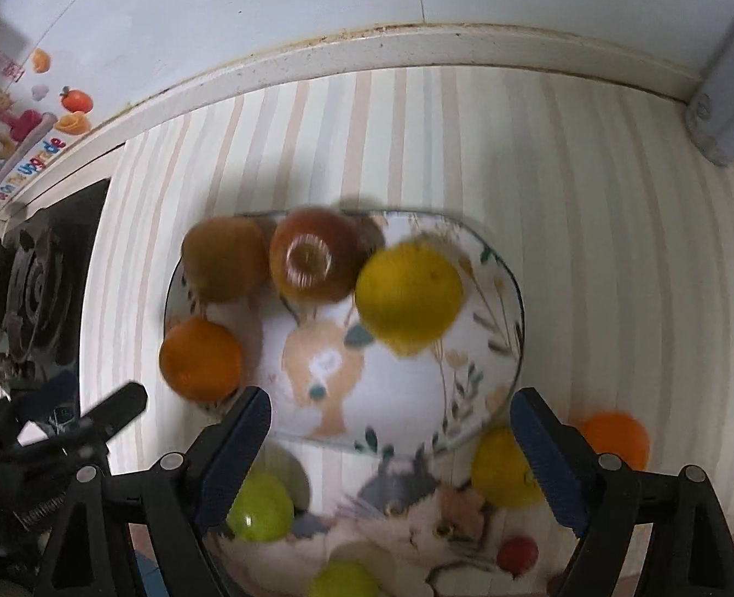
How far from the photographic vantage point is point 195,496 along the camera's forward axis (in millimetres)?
63

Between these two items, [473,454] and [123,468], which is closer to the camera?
[473,454]

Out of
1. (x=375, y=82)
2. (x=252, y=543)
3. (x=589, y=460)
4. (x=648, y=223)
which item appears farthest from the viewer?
(x=375, y=82)

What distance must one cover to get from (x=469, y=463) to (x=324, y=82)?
36.1 cm

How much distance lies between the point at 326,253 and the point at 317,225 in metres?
0.017

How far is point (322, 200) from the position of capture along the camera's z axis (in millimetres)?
267

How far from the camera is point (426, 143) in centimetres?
25.5

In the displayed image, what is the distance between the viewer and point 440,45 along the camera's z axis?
0.788 ft

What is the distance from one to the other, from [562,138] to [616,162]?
2.11 inches

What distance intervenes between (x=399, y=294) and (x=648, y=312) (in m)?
0.199

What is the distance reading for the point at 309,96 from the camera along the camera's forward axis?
29.1 centimetres

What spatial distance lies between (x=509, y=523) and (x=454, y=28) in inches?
16.18

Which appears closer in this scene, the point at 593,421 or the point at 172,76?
the point at 593,421

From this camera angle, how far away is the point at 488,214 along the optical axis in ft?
0.768

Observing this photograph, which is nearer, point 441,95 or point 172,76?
point 441,95

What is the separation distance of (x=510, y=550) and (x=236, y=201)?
364mm

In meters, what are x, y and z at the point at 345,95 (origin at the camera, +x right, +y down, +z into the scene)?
(-0.023, -0.194, 0.281)

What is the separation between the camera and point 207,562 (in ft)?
0.142

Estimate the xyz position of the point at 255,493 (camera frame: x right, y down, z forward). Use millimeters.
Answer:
(-80, 135, 199)

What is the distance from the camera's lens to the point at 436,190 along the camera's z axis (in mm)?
246

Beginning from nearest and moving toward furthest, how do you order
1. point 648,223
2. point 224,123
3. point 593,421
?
point 593,421 → point 648,223 → point 224,123

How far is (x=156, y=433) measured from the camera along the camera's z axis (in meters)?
0.274

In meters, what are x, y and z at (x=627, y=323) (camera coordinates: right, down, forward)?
(0.193, 0.019, 0.196)
